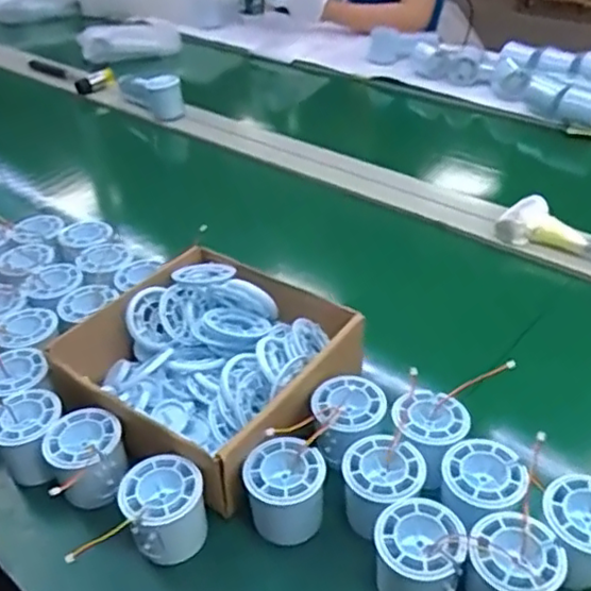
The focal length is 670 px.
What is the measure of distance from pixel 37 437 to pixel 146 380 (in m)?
0.104

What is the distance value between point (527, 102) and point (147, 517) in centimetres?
96.1

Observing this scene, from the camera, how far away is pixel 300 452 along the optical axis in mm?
472

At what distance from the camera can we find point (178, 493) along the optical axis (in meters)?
0.453

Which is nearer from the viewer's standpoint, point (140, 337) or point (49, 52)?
point (140, 337)

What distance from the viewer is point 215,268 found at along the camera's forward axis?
623 mm

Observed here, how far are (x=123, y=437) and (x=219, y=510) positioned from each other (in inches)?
3.46

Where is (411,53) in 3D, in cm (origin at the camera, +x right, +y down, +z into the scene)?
(22.2, -46.2, 126.7)

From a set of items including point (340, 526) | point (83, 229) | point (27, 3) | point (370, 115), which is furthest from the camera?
point (27, 3)

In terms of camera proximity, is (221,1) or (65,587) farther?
(221,1)

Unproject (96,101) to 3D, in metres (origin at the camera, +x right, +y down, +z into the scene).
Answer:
(-0.384, -0.373, 1.278)

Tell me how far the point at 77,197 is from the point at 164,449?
5.294 feet

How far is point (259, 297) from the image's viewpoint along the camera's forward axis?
0.597 meters

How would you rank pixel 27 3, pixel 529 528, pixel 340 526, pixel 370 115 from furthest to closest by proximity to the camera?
1. pixel 27 3
2. pixel 370 115
3. pixel 340 526
4. pixel 529 528

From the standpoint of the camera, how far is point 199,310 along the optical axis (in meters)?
0.618

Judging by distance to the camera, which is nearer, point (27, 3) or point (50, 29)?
point (50, 29)

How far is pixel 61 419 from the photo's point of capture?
19.97 inches

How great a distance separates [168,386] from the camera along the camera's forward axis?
1.874 feet

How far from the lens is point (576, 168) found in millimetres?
1068

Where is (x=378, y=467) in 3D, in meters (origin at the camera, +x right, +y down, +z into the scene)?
(0.058, 0.120, 0.469)

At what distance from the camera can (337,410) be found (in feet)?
1.635

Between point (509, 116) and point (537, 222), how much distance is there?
1.469ft

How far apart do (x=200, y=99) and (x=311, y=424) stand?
132.5 centimetres
